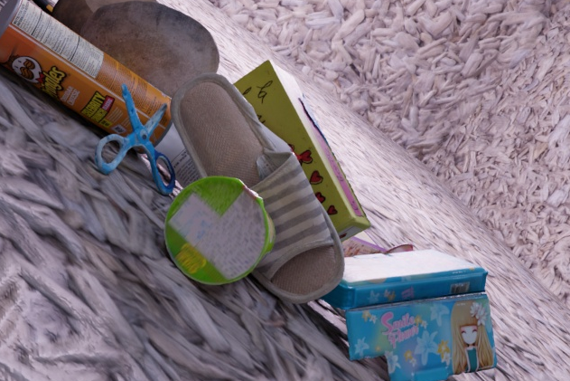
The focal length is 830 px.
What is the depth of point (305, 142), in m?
0.94
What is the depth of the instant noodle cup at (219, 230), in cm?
80.0
